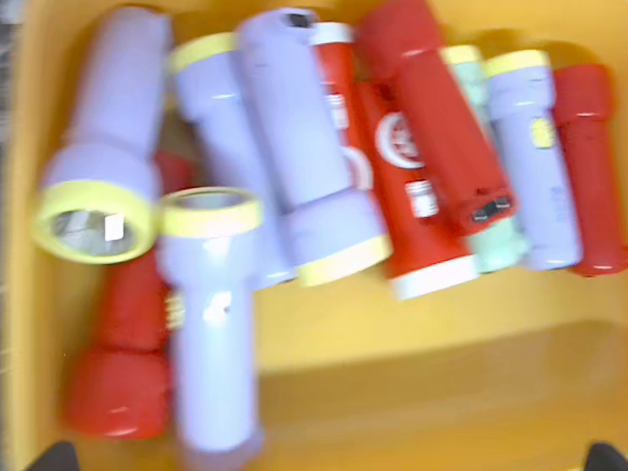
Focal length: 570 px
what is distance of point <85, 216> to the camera Approximately 23.6 cm.
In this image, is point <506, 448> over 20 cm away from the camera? Yes.
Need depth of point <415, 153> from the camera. Approximately 30.5 cm.
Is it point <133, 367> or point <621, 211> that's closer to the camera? Point <133, 367>.
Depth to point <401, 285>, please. Approximately 30.1 cm.
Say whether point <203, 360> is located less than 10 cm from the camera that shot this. No.
